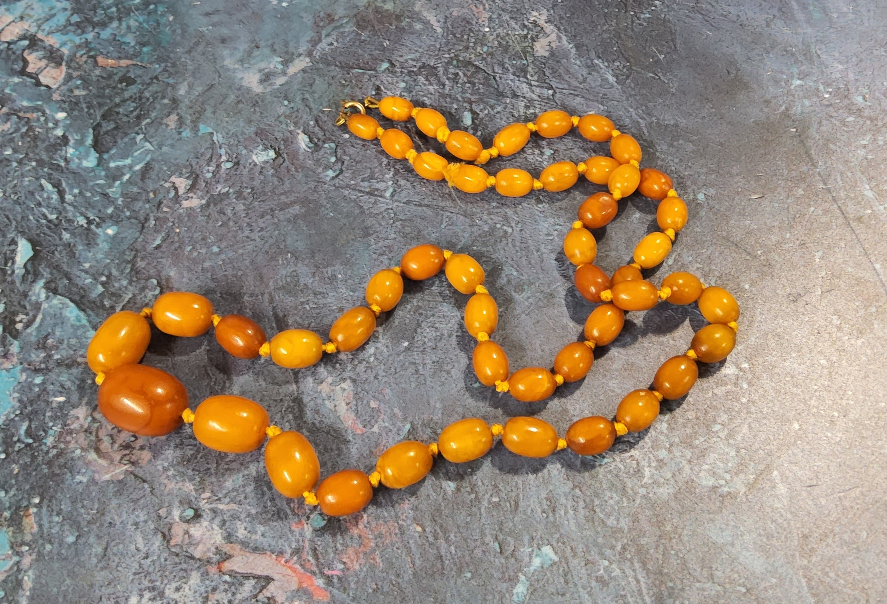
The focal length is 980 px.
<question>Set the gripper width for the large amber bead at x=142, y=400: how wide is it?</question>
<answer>18 millimeters.</answer>
